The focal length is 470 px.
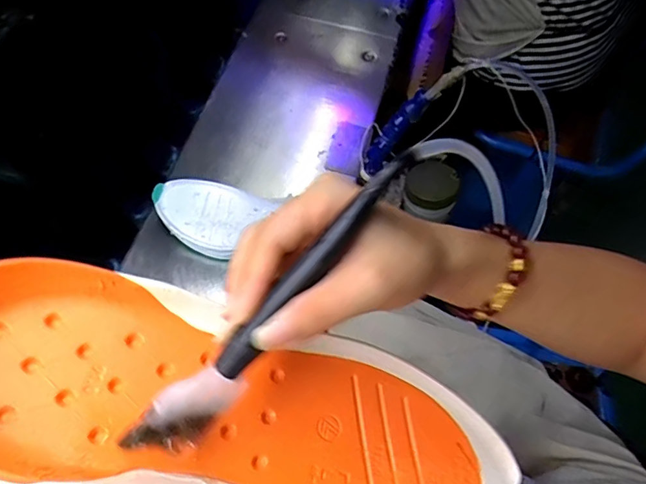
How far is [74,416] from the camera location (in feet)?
0.69

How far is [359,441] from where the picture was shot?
0.26 m

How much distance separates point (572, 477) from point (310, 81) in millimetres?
550

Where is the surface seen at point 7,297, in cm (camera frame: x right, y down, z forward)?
(-14.6, 2.6, 21.9)

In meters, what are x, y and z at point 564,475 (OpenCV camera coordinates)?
(0.184, 0.179, 0.353)

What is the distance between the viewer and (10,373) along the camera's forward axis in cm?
21.1

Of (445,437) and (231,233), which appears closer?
(445,437)

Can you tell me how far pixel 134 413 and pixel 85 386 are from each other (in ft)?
0.09

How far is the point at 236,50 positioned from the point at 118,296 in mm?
512

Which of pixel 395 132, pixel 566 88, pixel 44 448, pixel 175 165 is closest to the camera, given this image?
pixel 44 448

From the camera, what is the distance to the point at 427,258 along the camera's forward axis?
21.2cm

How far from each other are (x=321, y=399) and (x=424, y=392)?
0.07 m

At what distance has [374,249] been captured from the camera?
0.20 meters

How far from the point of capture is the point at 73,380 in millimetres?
220

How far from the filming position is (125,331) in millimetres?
238

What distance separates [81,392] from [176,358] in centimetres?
4.5

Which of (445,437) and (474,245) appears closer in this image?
(474,245)

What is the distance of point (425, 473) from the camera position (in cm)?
26.6

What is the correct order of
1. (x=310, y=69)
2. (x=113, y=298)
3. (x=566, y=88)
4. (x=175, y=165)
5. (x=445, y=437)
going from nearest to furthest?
(x=113, y=298)
(x=445, y=437)
(x=175, y=165)
(x=310, y=69)
(x=566, y=88)

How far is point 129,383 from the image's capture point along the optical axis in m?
0.23

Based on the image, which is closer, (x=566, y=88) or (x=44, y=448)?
(x=44, y=448)

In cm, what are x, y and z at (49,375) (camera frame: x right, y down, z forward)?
(-12.6, 6.2, 21.8)

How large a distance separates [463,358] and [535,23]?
0.51 m
